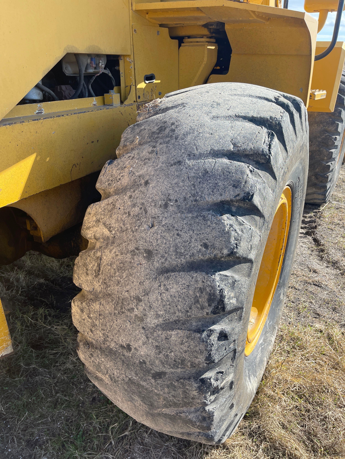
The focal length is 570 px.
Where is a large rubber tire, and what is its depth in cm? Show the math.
Pixel: (188, 254)
Opposite edges: (149, 424), (229, 83)
Size in the image = sqrt((229 - 149)^2 + (424 - 83)^2) = 350 px
True size ≈ 145.0 cm
Depth = focal length * true size / size in the image = 570 * 145.0 / 350 = 236.1 cm
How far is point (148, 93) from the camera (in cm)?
315.6
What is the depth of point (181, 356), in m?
2.261
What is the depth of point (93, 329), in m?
2.414
